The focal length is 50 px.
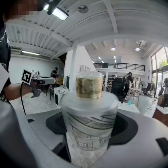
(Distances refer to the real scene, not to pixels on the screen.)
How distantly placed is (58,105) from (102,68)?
735.7 cm

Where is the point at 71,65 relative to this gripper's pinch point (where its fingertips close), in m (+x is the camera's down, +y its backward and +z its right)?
(-0.804, -1.804, -0.523)

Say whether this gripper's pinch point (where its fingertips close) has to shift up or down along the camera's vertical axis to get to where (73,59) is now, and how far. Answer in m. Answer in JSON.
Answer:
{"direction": "up", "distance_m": 1.006}

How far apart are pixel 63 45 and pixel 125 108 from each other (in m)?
3.598

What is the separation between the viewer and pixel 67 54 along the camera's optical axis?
249.5cm

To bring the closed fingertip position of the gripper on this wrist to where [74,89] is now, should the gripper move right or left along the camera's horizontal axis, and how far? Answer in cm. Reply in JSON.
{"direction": "left", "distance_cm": 40.9}

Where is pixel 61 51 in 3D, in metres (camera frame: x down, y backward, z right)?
(-1.843, -2.515, -1.332)

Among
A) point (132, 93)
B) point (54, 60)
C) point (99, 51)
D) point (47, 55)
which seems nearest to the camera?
point (132, 93)

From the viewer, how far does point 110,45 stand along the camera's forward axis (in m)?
5.384

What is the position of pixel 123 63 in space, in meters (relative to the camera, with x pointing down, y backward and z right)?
(-2.798, -5.120, 5.240)

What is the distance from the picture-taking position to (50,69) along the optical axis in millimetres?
4303

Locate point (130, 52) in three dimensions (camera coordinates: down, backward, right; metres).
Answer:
(-4.245, -4.287, 6.058)

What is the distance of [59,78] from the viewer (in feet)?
9.389

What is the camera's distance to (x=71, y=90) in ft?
6.514

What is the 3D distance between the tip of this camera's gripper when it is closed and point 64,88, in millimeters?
2191

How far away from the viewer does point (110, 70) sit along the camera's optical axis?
6177 millimetres

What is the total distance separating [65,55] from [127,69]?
700.0 cm

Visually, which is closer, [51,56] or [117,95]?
[117,95]

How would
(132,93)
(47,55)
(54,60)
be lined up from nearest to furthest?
(132,93) → (47,55) → (54,60)

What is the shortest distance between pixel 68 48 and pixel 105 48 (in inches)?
270.20

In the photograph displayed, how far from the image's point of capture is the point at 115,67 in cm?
620.5

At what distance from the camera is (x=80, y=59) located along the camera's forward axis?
3228 mm

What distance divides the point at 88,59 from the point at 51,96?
13.125 ft

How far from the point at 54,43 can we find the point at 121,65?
7.667 meters

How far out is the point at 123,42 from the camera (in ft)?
12.489

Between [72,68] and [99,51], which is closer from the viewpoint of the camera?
[72,68]
